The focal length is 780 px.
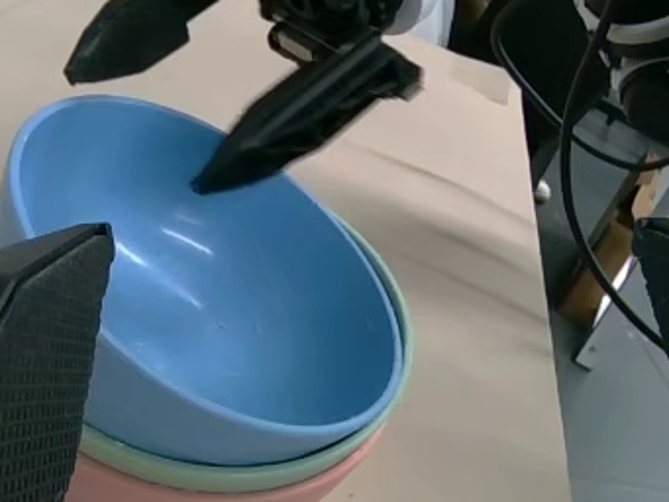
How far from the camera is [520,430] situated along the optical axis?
35.2 cm

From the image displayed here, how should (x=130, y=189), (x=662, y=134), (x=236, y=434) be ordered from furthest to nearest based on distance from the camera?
(x=662, y=134) > (x=130, y=189) > (x=236, y=434)

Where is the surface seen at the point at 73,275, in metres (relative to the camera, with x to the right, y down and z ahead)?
(-0.030, 0.003, 0.088)

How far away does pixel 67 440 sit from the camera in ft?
0.29

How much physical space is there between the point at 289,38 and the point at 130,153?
0.07 meters

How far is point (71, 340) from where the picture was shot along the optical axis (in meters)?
0.09

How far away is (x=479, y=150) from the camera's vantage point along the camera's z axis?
59.9 centimetres

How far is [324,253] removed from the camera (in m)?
0.28

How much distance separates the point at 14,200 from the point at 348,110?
0.12 meters

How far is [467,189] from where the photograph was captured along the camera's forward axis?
0.53m

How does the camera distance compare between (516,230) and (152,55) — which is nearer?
(152,55)

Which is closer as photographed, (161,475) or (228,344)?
(161,475)

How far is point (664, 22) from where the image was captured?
1.131 ft

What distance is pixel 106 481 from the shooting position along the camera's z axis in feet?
0.63

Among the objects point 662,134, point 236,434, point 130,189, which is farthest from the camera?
point 662,134

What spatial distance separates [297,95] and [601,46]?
178 millimetres

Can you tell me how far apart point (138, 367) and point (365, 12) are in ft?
0.48

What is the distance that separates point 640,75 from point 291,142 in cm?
21.4

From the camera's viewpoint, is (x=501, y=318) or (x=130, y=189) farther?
(x=501, y=318)

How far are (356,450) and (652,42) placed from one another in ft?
0.81

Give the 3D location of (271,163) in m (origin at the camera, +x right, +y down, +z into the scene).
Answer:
(-0.021, -0.029, 0.252)

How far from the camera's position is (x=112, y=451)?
189 mm

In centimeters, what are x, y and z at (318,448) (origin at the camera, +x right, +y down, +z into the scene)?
(-0.4, 5.2, 20.9)
